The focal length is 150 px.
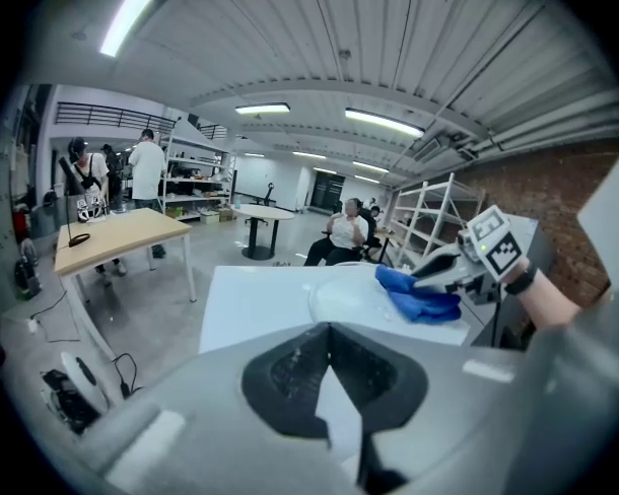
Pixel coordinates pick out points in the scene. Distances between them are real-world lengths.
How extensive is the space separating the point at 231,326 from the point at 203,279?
6.295 ft

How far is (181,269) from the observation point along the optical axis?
1656 mm

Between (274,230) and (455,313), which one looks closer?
(455,313)

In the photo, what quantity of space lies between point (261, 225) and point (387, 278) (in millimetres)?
4144

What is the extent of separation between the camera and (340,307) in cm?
22.3

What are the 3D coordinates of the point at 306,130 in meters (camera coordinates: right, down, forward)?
(-0.111, -3.029, 3.357)

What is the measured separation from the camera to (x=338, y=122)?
2710mm

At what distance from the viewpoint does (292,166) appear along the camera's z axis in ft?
16.789

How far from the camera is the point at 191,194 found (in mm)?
3273

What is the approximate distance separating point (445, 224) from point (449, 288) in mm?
3051

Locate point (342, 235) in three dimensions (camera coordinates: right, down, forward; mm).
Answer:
(405, -145, 1831)

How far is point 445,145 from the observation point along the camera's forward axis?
5.293 feet

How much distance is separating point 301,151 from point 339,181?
1.679m

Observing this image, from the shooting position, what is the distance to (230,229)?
3.314 m

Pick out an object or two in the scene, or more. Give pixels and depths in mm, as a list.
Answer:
- plate (347,289): 272 mm
- cloth (418,300): 207 mm

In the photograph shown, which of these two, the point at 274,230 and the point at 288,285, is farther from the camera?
the point at 274,230

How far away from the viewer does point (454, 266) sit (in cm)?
18.1

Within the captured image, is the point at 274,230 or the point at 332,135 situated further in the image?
the point at 332,135
